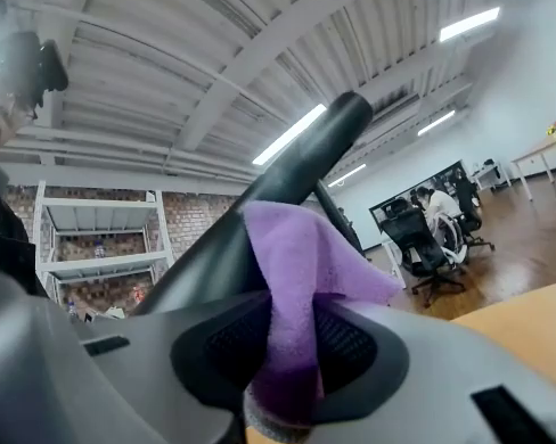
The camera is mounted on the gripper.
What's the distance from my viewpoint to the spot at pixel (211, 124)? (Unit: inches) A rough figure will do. 68 in
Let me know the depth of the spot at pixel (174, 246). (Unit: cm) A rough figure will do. 188 cm
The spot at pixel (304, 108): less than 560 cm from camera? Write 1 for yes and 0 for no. 1
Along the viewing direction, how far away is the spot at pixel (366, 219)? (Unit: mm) 4763 mm
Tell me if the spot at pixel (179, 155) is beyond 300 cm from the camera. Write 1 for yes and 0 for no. 0
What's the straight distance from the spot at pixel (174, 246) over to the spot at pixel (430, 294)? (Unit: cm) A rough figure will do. 287 cm
